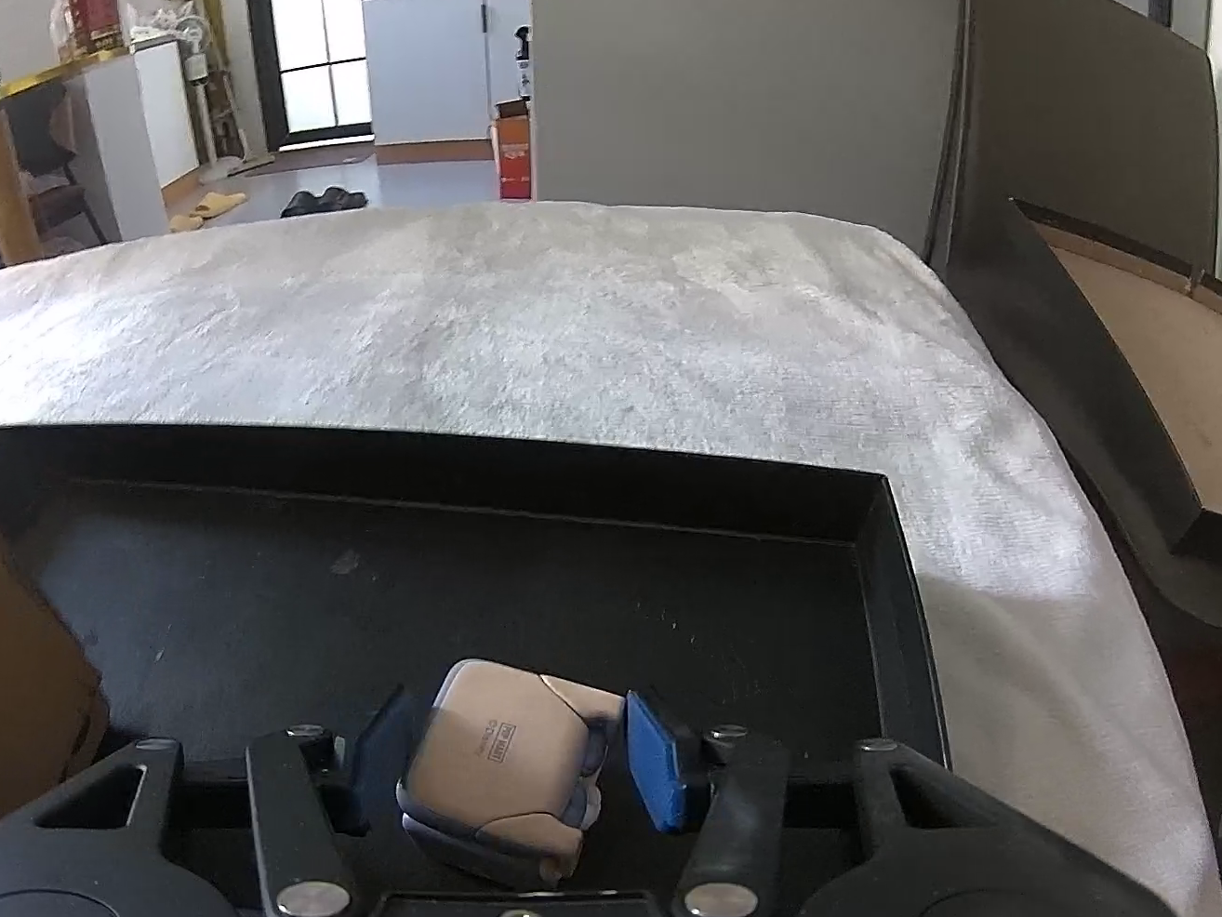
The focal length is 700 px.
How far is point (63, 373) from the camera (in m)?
0.382
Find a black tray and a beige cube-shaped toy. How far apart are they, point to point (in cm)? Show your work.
Black tray: pixel (886, 591), depth: about 18.7 cm
Beige cube-shaped toy: pixel (500, 782), depth: about 11.3 cm
Offset across the image: about 11.6 cm
Depth offset = 18.7 - 11.3 = 7.4 cm
Total distance = sqrt(offset across the image^2 + depth offset^2) = sqrt(11.6^2 + 7.4^2) = 13.8 cm
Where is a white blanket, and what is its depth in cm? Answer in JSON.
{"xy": [500, 322], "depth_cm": 37.7}
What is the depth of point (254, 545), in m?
0.235
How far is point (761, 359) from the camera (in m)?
0.328
